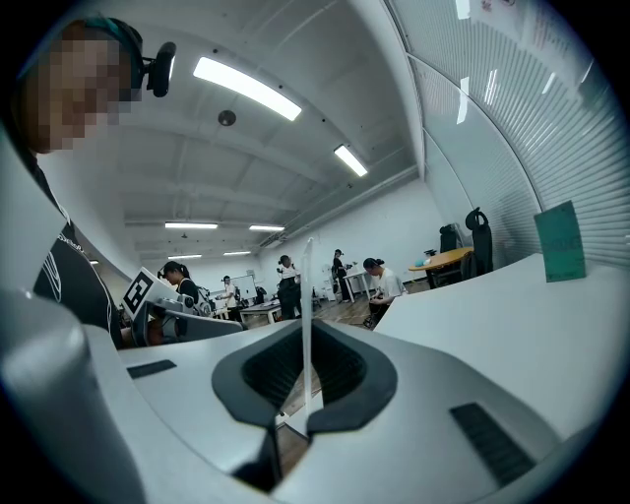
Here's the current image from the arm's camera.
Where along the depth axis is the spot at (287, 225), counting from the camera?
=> 570.1 centimetres
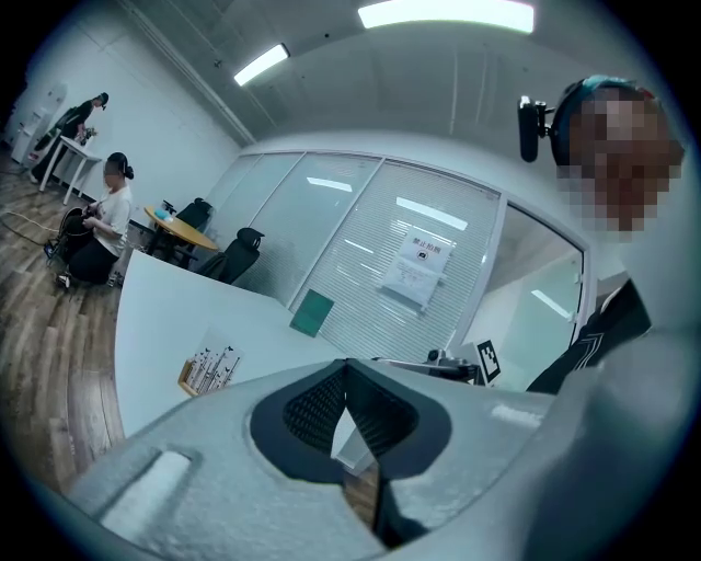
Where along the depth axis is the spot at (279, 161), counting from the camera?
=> 205.2 centimetres
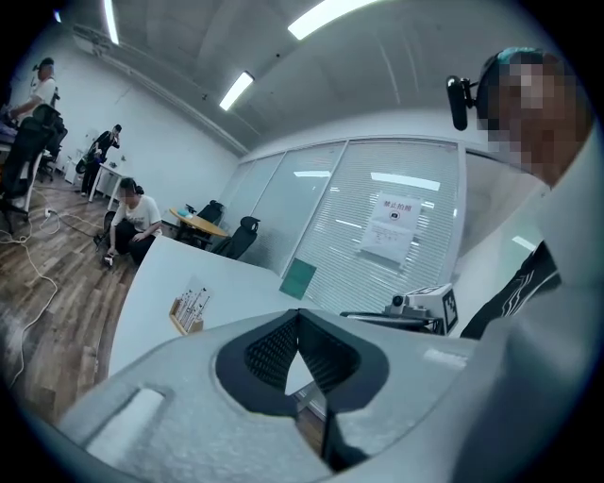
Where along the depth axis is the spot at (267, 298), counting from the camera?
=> 76.1 centimetres
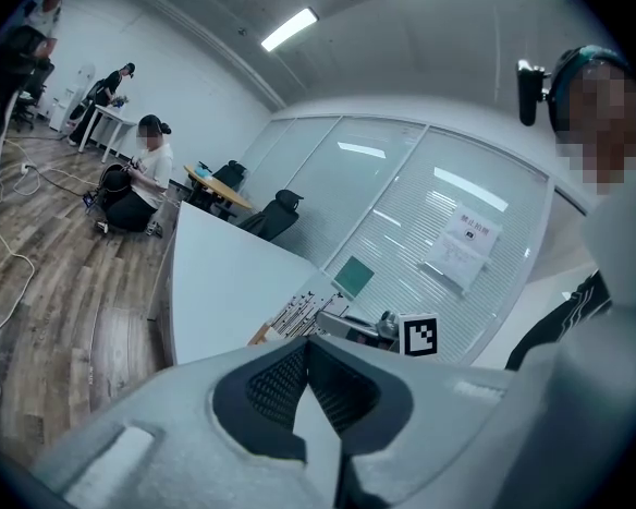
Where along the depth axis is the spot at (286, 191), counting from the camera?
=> 149.7 centimetres
